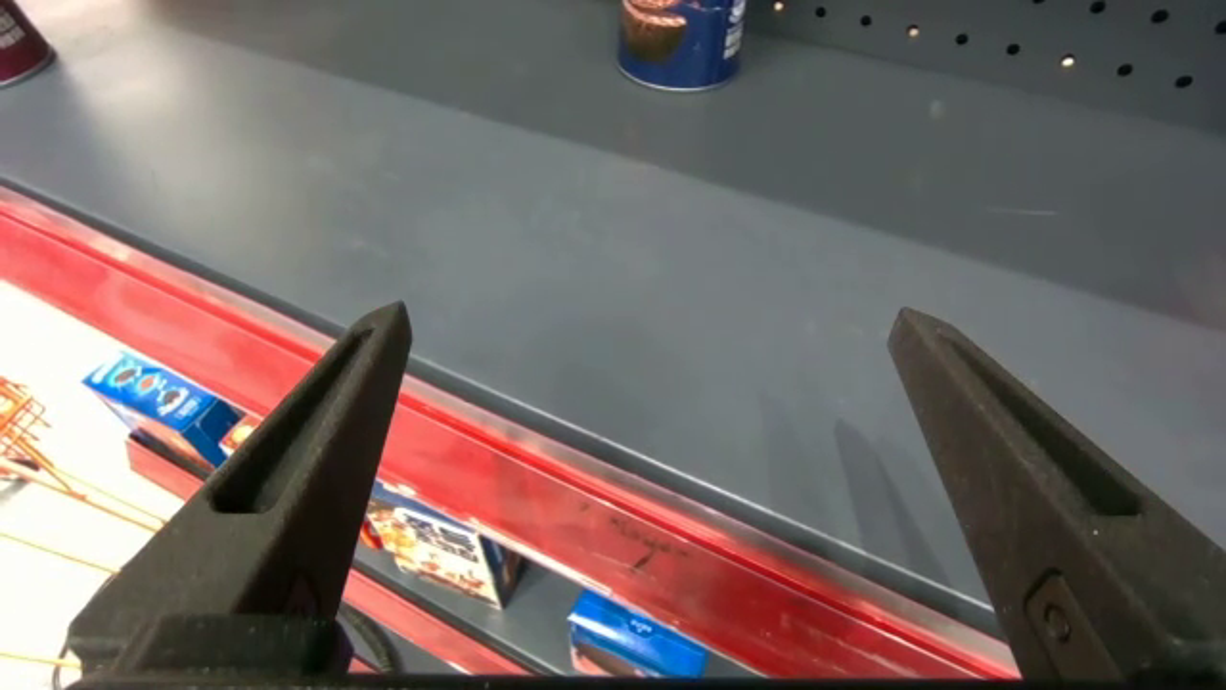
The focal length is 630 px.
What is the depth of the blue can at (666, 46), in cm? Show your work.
Real span ≈ 6.0 cm
Opposite edges: (619, 46), (740, 46)
Span in pixels = 740 - 619 = 121 px
Depth = focal length · real span / span in pixels = 630 · 6.0 / 121 = 31.2 cm
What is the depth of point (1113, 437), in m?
0.198
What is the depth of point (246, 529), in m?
0.073
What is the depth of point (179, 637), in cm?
6.0
